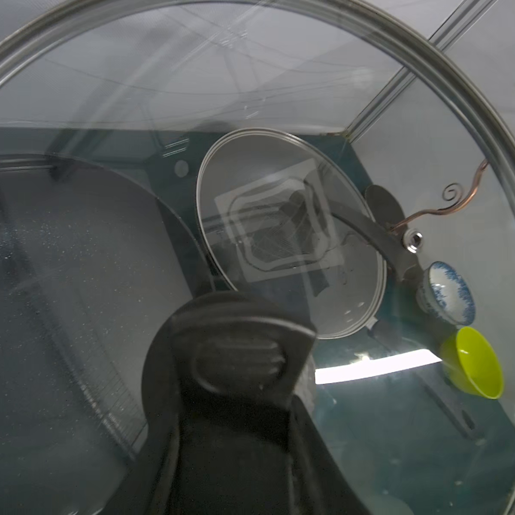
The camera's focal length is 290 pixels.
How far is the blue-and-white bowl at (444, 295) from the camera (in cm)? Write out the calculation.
Real span ≈ 11.2 cm
Opposite edges: (421, 280), (474, 306)
Apparent span = √((474 - 421)² + (306 - 280)²) = 59 px
Distance from the camera = focal length · real span / apparent span = 290 · 11.2 / 59 = 55.1 cm
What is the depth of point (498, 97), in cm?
52.6
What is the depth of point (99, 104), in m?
0.403
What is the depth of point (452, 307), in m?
0.552
